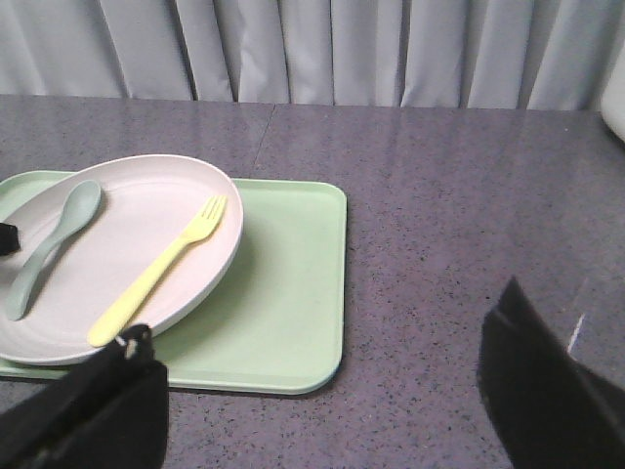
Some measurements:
Q1. What's the left-right separation from the fingertips to the tray @ (266, 334)?
Options: left: 1.5 inches | right: 1.5 inches
A1. left: 1.5 inches

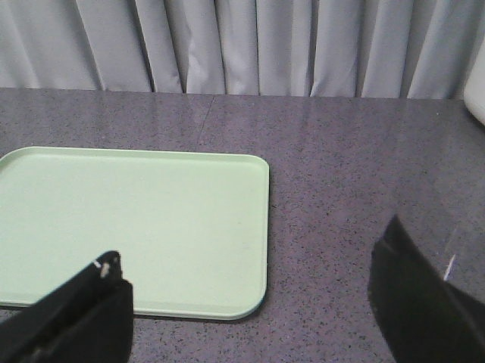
Q2. What's the left-right separation from the fingertips to the tray @ (183, 215)?
Options: right: 2.9 inches | left: 2.9 inches
A2. left: 2.9 inches

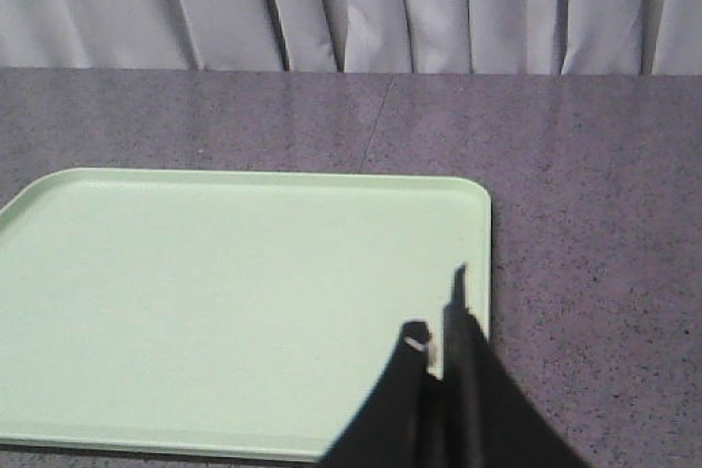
Q3. What's the left-right separation from the fingertips to the tray @ (191, 311)?
Options: left: 6.2 inches | right: 6.2 inches
A3. left: 6.2 inches

